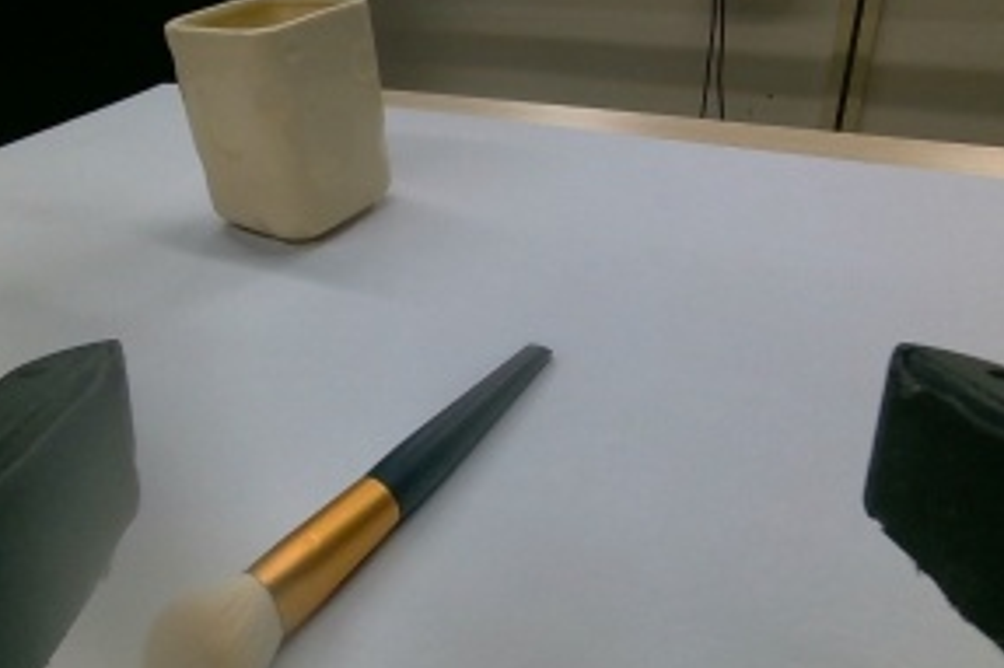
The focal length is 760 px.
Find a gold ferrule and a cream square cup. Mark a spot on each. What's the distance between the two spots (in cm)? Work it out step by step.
Gold ferrule: at (313, 557), depth ≈ 20.0 cm
Cream square cup: at (274, 50), depth ≈ 33.7 cm
Gap across the image ≈ 18.5 cm
Depth gap = 33.7 - 20.0 = 13.7 cm
Straight-line distance = √(gap across the image² + depth gap²) = √(18.5² + 13.7²) = 23.0 cm
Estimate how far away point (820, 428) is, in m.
0.241
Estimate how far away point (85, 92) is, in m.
1.070
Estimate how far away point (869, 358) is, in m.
0.268
